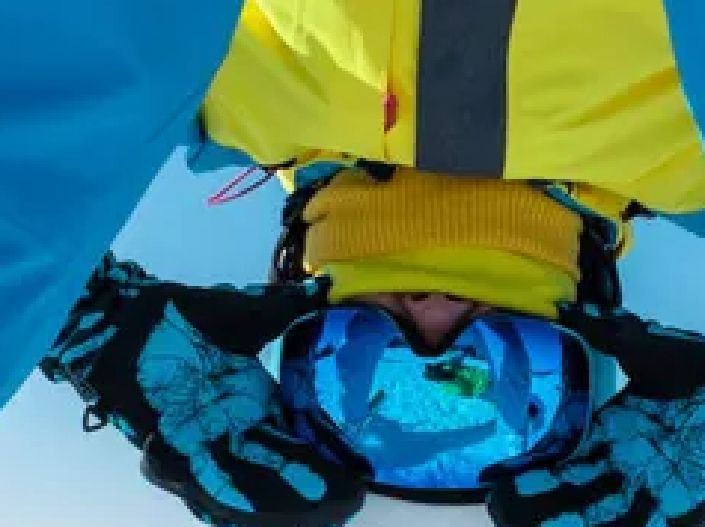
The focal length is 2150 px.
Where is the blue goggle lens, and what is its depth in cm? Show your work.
Pixel: (438, 394)
Edge pixels: (281, 385), (590, 406)
Span in the image = √((590 - 281)² + (406 - 385)²) = 310 px
Actual span ≈ 16.7 cm
Depth = focal length · actual span / span in the image = 2150 · 16.7 / 310 = 115.8 cm
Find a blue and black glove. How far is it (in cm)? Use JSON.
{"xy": [661, 448], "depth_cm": 116.5}
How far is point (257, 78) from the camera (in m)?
1.066
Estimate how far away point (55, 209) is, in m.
0.780
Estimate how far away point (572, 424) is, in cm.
116.8
